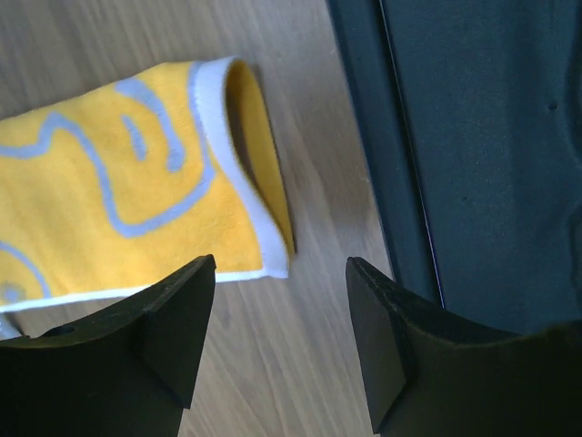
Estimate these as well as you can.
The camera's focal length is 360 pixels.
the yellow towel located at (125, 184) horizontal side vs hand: left
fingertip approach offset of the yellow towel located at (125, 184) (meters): 0.07
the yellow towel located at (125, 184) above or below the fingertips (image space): above
